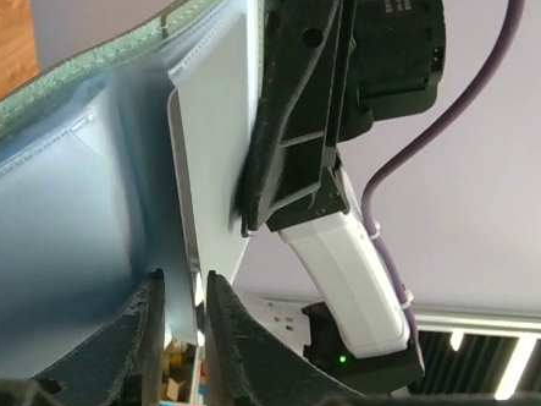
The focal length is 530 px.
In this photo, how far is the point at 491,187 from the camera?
0.78 m

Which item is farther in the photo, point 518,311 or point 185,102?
point 518,311

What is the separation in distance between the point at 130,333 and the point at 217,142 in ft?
0.25

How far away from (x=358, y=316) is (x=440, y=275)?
0.43 m

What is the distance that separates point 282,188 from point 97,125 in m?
0.14

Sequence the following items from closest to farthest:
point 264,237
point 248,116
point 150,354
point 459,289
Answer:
point 150,354 < point 248,116 < point 264,237 < point 459,289

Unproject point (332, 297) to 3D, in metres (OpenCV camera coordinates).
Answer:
(0.050, 0.079, 0.449)

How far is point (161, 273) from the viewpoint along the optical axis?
0.14 meters

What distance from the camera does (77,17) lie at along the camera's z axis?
641 mm

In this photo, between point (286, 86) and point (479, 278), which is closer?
point (286, 86)

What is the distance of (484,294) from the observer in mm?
872

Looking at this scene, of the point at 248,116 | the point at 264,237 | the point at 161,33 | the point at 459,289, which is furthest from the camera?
the point at 459,289

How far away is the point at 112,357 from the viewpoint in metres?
0.08

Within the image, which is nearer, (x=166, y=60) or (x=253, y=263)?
(x=166, y=60)

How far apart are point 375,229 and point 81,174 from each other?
1.145 feet

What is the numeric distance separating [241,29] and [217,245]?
6.7cm

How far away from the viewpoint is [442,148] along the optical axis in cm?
75.2

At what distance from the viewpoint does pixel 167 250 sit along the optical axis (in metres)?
0.14

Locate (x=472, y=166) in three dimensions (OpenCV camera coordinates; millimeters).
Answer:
(269, -48, 767)

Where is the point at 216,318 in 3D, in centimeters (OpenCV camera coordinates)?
(-1.1, 2.3, 10.4)

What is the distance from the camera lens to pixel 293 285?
0.85 metres

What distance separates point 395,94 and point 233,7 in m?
0.20

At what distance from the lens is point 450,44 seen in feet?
2.26
